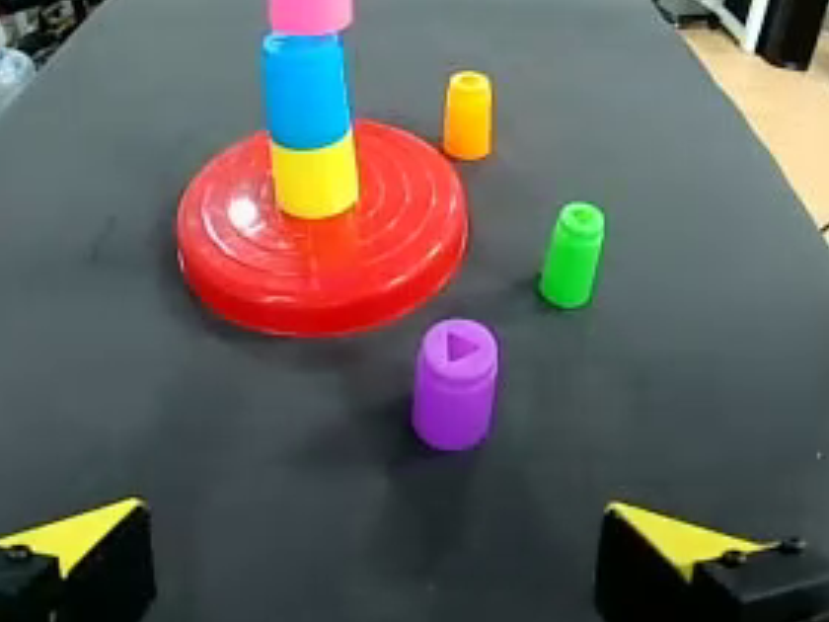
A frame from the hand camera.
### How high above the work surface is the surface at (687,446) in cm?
0.0

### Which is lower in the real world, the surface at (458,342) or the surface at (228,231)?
surface at (228,231)

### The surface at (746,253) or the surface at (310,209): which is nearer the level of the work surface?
surface at (746,253)

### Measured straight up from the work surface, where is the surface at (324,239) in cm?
2.2

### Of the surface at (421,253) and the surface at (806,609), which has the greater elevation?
surface at (806,609)

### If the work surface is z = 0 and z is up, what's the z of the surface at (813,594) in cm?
17.4

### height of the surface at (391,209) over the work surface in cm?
2.3

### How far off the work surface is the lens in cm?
24.6

